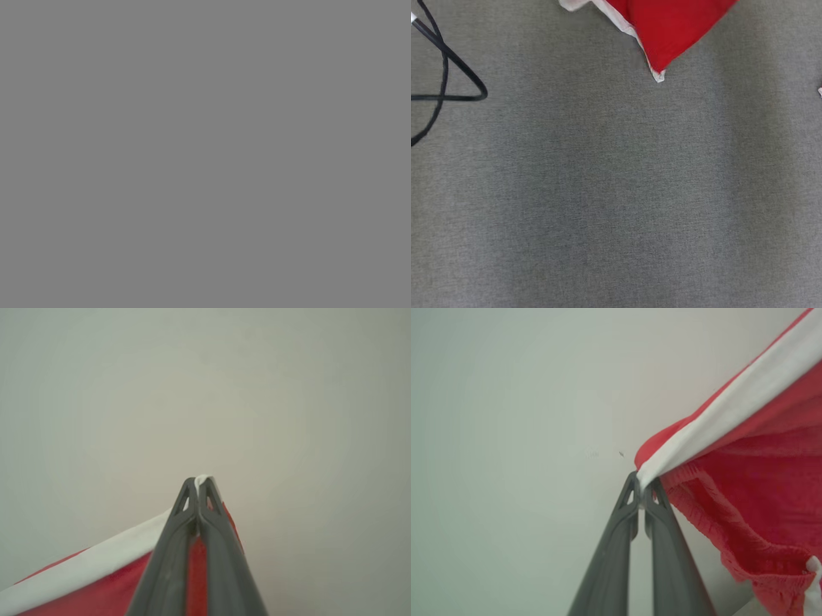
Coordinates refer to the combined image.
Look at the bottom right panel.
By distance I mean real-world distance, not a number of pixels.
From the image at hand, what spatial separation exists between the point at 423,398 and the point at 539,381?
113 mm

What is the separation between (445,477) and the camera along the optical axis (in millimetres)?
224

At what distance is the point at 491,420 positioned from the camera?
21.8 cm

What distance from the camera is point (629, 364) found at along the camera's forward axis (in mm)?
223

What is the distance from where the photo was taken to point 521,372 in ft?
0.70

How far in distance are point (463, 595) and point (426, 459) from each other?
0.529ft

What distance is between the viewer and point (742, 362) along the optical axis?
0.788 ft

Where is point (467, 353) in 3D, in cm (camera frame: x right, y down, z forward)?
(-14.4, -10.6, 20.8)

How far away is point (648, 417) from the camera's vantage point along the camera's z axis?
9.36 inches

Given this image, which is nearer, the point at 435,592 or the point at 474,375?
the point at 474,375

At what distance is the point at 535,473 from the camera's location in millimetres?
235

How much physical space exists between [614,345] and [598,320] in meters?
0.03

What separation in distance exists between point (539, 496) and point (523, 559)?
0.08 metres

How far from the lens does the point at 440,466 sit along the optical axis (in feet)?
0.72

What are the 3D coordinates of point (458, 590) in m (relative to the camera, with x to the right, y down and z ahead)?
(-0.181, 0.147, 0.252)

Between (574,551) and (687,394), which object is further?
(574,551)

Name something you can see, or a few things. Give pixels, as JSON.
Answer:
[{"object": "red cloth", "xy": [794, 479]}]
